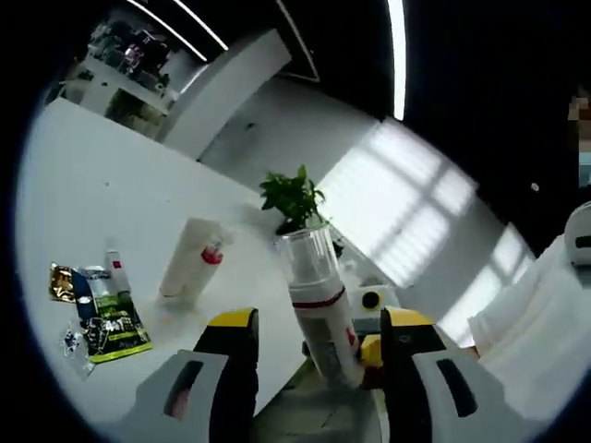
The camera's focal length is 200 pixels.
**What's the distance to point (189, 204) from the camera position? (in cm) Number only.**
59.1

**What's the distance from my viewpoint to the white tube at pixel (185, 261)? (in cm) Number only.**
23.3

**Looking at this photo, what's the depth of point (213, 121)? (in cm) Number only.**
225.8

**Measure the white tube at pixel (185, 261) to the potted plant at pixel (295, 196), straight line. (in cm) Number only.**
82.1

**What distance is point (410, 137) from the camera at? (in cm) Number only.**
221.8

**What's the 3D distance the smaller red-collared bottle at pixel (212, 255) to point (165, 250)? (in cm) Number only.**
18.9

